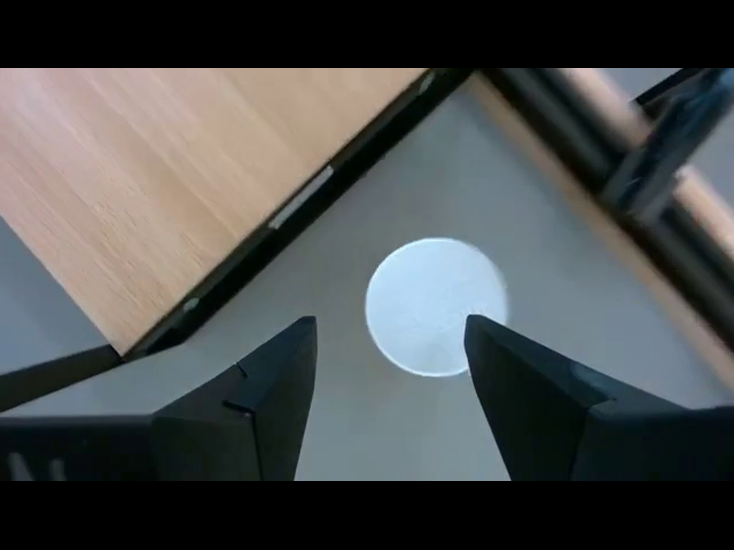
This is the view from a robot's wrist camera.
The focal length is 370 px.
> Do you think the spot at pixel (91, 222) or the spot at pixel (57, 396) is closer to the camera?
spot at pixel (91, 222)
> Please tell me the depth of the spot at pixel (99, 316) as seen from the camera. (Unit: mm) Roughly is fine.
148
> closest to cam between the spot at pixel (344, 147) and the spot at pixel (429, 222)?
spot at pixel (344, 147)
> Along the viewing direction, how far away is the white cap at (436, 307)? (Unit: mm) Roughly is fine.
178
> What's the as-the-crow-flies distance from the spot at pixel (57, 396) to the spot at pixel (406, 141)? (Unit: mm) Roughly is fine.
226
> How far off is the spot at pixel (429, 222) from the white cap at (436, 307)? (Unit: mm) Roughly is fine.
40
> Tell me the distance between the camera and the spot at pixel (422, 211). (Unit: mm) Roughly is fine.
178
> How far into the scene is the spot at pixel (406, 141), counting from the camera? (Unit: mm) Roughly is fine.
177
